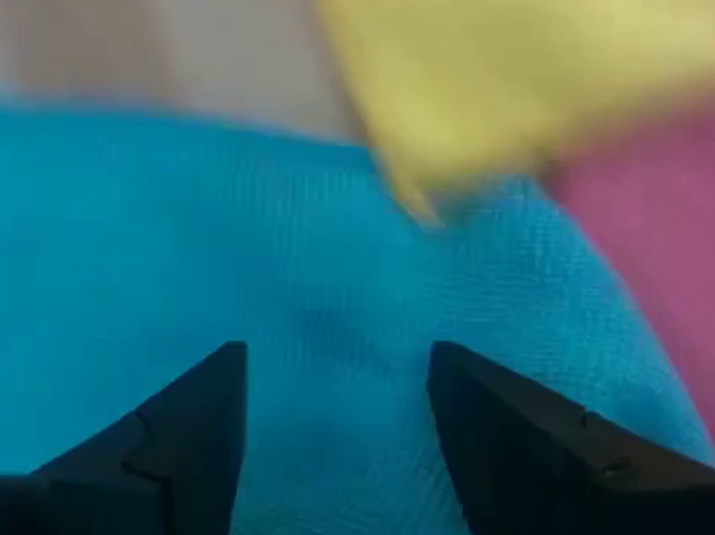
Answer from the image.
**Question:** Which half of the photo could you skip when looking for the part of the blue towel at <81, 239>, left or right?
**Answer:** Right.

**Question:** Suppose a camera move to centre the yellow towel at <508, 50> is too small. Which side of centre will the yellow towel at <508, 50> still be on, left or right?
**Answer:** Right.

